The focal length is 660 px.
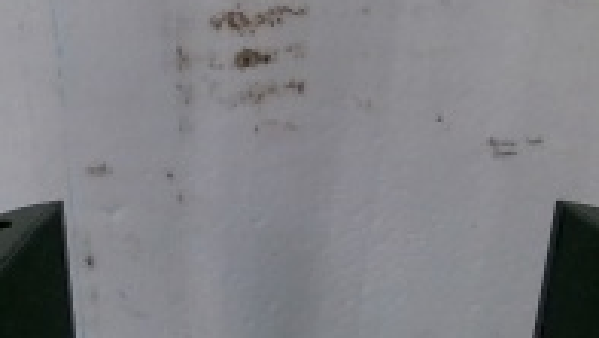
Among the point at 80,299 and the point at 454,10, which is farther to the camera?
the point at 80,299

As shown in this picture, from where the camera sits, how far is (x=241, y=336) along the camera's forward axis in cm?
21.9

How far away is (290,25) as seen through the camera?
19.8cm

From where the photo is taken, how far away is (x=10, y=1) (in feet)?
0.65

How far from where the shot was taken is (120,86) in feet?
0.66

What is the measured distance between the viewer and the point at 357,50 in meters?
0.20

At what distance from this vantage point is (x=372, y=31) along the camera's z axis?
19.8 centimetres

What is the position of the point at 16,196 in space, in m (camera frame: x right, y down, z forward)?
(-0.093, 0.009, 0.210)

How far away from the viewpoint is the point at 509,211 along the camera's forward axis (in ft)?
0.69

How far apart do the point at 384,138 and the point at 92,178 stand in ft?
0.30

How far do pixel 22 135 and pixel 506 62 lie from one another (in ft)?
0.49

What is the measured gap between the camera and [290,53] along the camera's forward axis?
0.655 ft

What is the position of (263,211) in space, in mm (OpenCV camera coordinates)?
(-12, 14, 210)

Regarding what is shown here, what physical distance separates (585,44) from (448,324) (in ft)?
0.31

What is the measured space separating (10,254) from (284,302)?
5.57 inches

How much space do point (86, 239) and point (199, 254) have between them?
3.8 cm

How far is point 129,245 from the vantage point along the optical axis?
0.21 meters

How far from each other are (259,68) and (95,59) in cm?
5.0

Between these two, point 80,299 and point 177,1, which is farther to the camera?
point 80,299

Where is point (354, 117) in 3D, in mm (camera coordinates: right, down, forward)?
(16, -15, 203)
